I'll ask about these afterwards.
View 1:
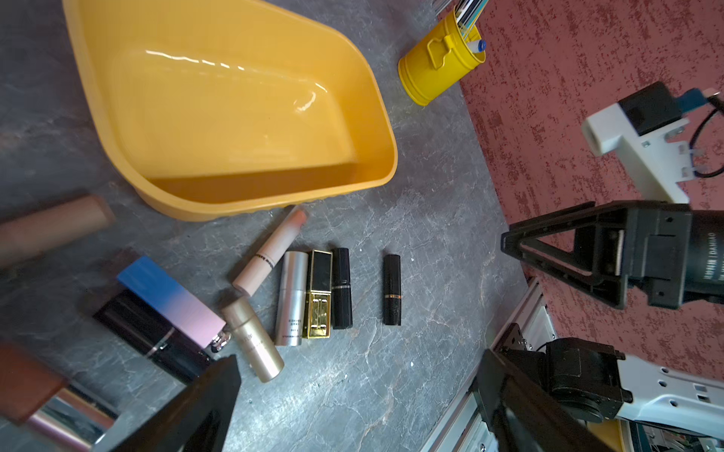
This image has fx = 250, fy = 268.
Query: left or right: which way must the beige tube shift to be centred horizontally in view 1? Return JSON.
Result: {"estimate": "right"}
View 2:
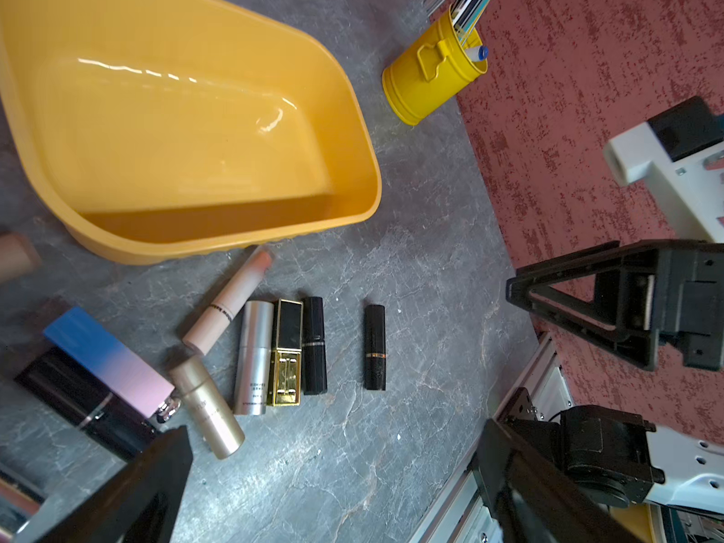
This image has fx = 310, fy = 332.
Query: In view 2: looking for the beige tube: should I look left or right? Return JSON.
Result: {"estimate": "left"}
